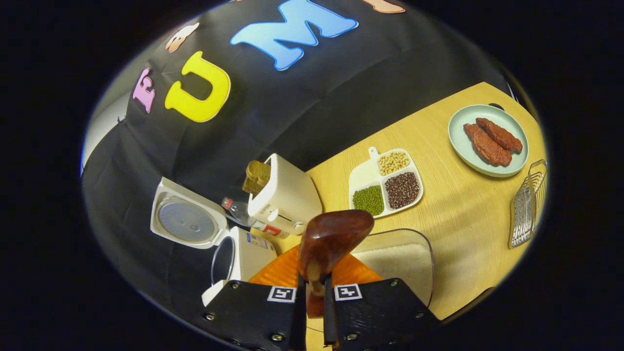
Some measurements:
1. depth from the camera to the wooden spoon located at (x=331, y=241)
6.5 centimeters
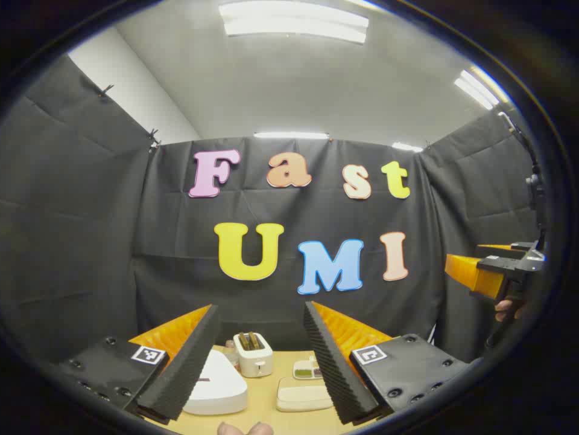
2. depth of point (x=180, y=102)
206.6 centimeters
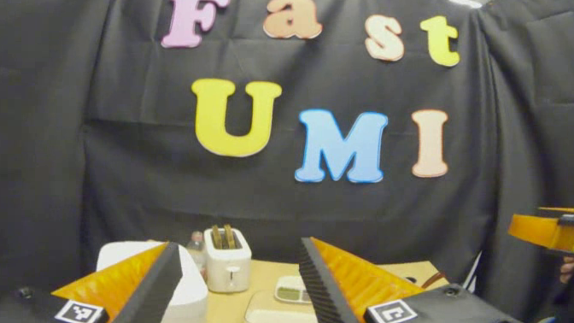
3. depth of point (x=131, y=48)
101.7 centimeters
